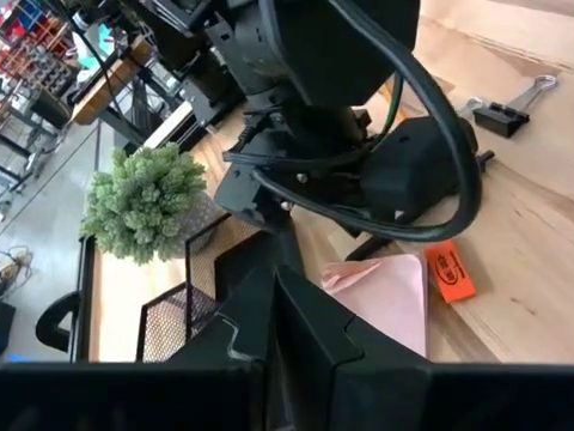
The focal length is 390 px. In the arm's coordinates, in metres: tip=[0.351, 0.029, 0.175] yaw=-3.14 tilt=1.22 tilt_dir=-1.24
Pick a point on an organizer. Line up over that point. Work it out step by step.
Organizer: pixel (172, 322)
Where the gripper would land: (489, 428)
Offset right in the image: about -0.168 m
Offset up in the image: about 0.084 m
Image right, in the arm's axes = (cos(yaw), sin(yaw)) = (cos(-3.14), sin(-3.14)) = (-1.000, -0.002)
Image up, in the arm's axes = (-sin(yaw), cos(yaw)) = (0.002, -1.000)
Move = offset right * image right + offset up * image up = -0.168 * (-1.000, -0.002) + 0.084 * (0.002, -1.000) = (0.168, -0.084) m
New position = tip + move = (0.351, 0.029) + (0.168, -0.084) = (0.519, -0.055) m
Length of the move = sqrt(0.168^2 + (-0.084)^2) = 0.188 m
Already lined up (within 0.02 m)? 0.188 >= 0.02, so no
